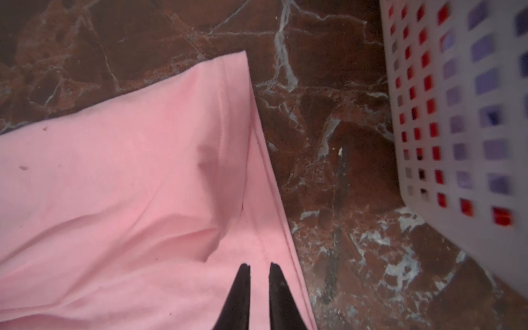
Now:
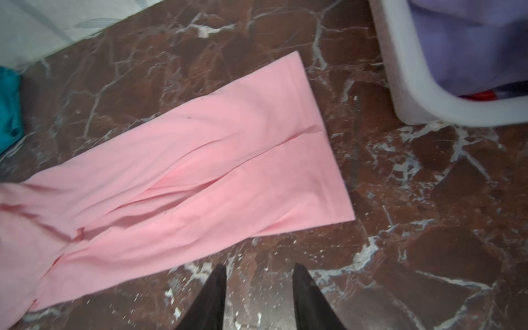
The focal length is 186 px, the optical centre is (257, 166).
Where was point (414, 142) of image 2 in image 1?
[416, 232]
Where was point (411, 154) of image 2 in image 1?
[409, 251]
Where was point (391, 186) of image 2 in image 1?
[380, 298]
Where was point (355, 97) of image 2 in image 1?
[339, 151]
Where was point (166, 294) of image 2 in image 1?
out of view
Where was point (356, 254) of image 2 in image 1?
out of view
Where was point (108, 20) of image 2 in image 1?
out of view
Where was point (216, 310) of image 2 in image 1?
on the gripper
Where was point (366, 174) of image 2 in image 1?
[349, 280]
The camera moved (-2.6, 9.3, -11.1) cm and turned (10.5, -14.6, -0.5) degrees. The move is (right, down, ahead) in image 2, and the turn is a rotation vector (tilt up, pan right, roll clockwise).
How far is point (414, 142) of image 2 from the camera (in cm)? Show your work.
In image 1: (416, 232)
Lens distortion: small
With the camera's turn undone = (416, 232) rotated by (-10.5, 14.6, 0.5) degrees = (552, 309)
Disparity in y = 309 - 142 = 167 px
Pixels from centre = 309 - 166 = 143 px
Depth = (focal length * move down - pixels from centre * move ahead) / disparity = (186 * 9.3 - 143 * (-11.1)) / 167 = (1729.8 - (-1587.3)) / 167 = 3317.1 / 167 = 19.9 cm
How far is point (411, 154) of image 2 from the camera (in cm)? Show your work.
In image 1: (409, 251)
Lens distortion: small
With the camera's turn undone = (409, 251) rotated by (-10.5, 14.6, 0.5) degrees = (545, 339)
Disparity in y = 339 - 154 = 185 px
Pixels from centre = 339 - 166 = 173 px
Depth = (focal length * move down - pixels from centre * move ahead) / disparity = (186 * 9.3 - 173 * (-11.1)) / 185 = (1729.8 - (-1920.3)) / 185 = 3650.1 / 185 = 19.7 cm
